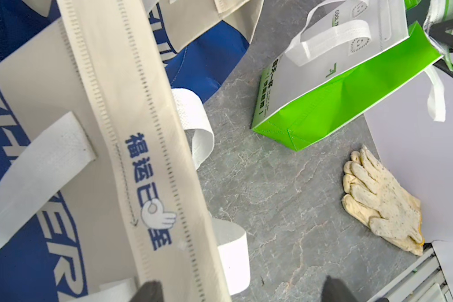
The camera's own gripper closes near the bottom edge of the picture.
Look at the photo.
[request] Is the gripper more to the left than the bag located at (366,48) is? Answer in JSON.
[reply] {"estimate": true}
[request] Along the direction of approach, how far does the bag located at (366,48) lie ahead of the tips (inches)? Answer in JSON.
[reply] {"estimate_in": 10.5}
